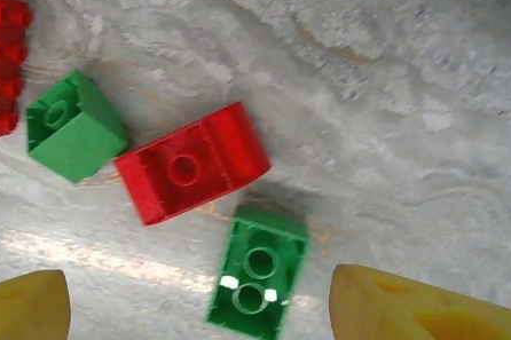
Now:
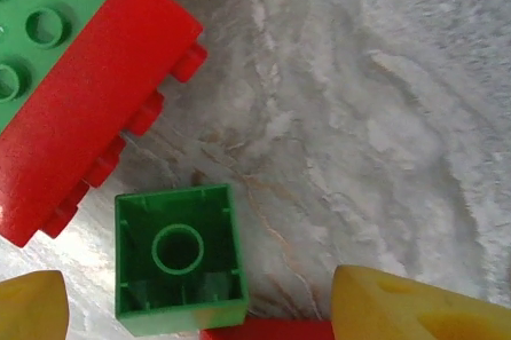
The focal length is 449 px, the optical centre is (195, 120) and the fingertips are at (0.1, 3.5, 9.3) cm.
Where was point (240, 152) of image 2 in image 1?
[86, 52]
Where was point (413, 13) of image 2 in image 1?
out of view
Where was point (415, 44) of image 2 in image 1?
out of view
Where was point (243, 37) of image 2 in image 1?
out of view
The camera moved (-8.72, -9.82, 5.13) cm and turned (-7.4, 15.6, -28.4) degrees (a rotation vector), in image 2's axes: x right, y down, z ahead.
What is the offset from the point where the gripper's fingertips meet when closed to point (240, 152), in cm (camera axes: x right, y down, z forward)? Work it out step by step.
Match in image 1: (86, 52)
Lens distortion: small
With the camera's turn undone = (86, 52) rotated by (7.4, -15.6, 28.4) degrees = (12, -100)
Shift in y = -100 − 152 = -252 px
Pixels from centre = -100 − 120 = -220 px
Depth = (focal length × move down − pixels from centre × move ahead) ÷ shift = (449 × (-9.82) − (-220) × 5.13) ÷ (-252) = (-4409.18 − (-1128.6)) ÷ (-252) = -3280.58 ÷ (-252) = 13.0 cm
Right of the camera = (x − centre x) × depth ÷ focal length = (240 − 195) × 13.0 ÷ 449 = 1.3 cm
Down from the camera = (y − centre y) × depth ÷ focal length = (152 − 120) × 13.0 ÷ 449 = 0.9 cm
From the fingertips = (right, down, depth) − fingertips = (1.3, 0.9, 13.0) − (0.1, 3.5, 9.3) = (1.2, -2.6, 3.7) cm
Between the fingers? no
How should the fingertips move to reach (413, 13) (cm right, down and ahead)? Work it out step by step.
Match in image 1: out of view, so can't triangulate
Estimated depth ≈ 12.5 cm
Right of the camera = (x − centre x) × depth ÷ focal length = (413 − 195) × 12.5 ÷ 449 = 6.1 cm
Down from the camera = (y − centre y) × depth ÷ focal length = (13 − 120) × 12.5 ÷ 449 = -3.0 cm
From the fingertips = (right, down, depth) − fingertips = (6.1, -3.0, 12.5) − (0.1, 3.5, 9.3) = (6.0, -6.5, 3.2) cm
Between the fingers? no
